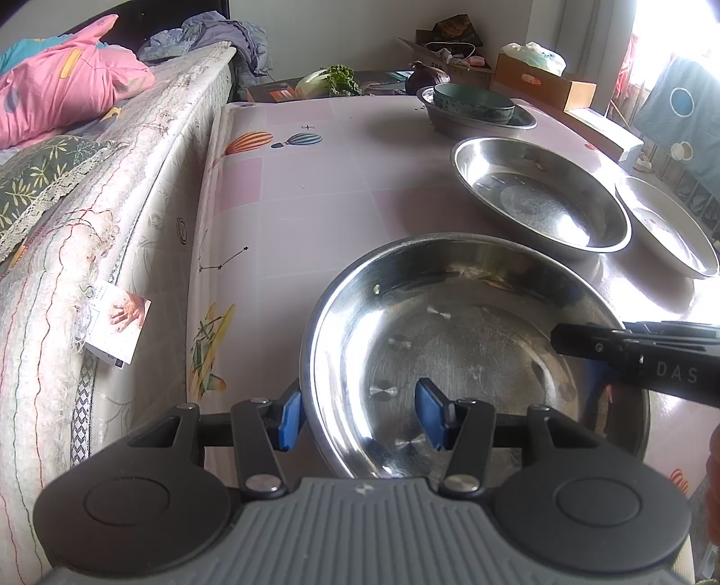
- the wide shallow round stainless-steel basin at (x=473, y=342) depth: 18.5 cm
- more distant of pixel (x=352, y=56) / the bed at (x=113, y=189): Pixel (x=352, y=56)
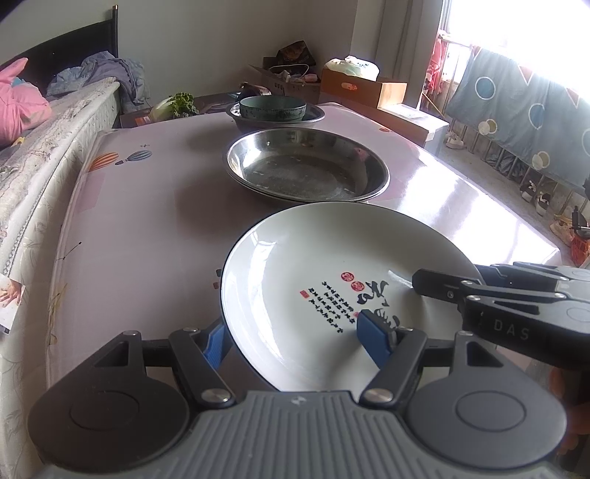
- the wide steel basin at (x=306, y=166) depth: 35.7 cm
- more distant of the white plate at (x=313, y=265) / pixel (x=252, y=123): Pixel (x=252, y=123)
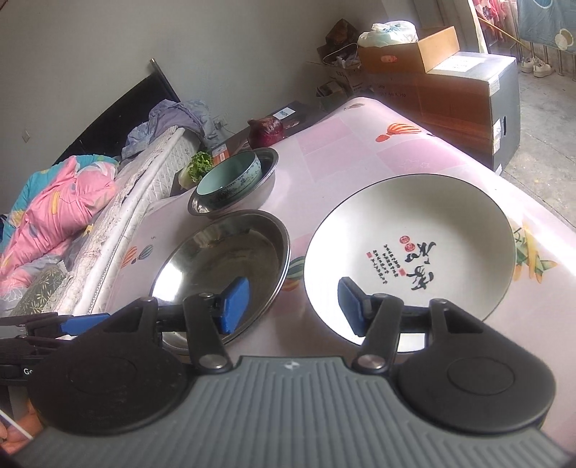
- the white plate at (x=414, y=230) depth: 25.0 cm
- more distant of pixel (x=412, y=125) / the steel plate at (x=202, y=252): Pixel (x=412, y=125)
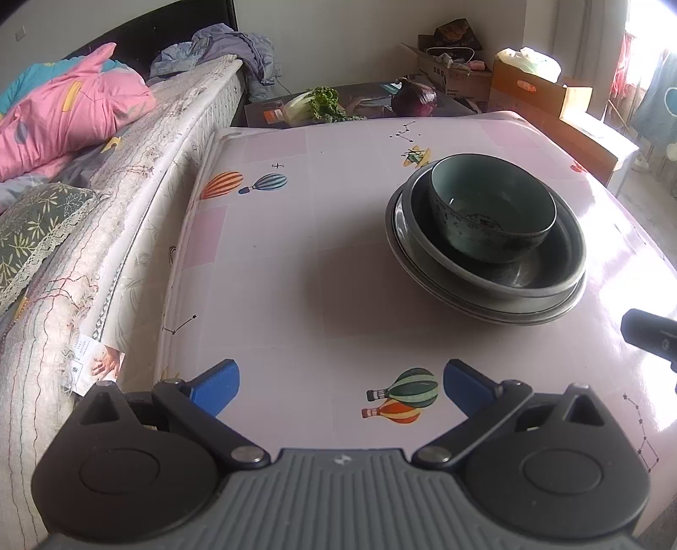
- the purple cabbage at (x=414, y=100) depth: 55.4 cm
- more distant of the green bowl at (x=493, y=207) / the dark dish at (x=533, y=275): The green bowl
